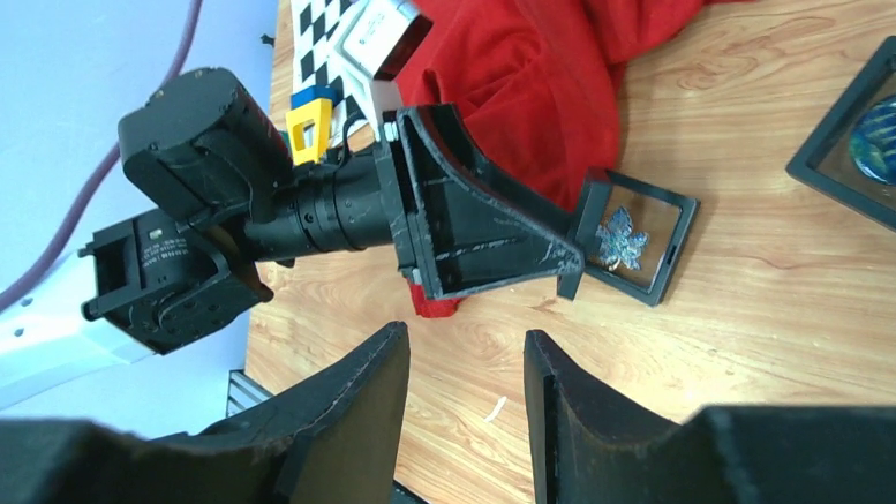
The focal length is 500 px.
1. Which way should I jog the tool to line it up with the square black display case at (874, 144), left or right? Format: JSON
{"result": "right"}
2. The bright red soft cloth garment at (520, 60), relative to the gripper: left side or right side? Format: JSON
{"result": "right"}
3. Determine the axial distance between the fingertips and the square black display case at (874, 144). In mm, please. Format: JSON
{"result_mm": 109}
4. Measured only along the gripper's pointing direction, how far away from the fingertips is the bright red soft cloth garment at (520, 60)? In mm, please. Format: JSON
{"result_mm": 291}
